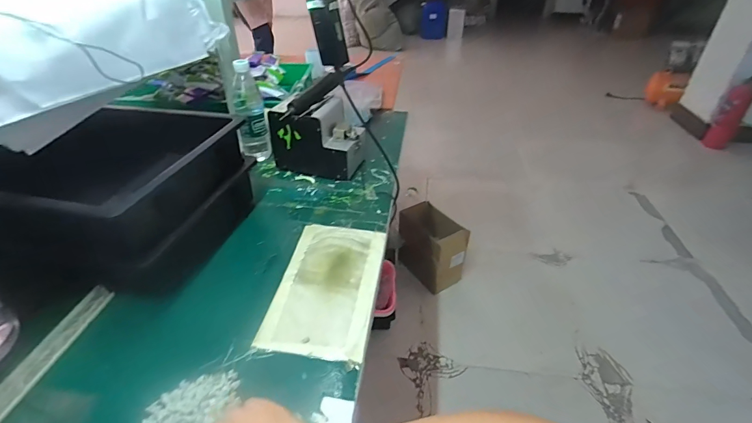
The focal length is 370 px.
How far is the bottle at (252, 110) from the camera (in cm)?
85.5
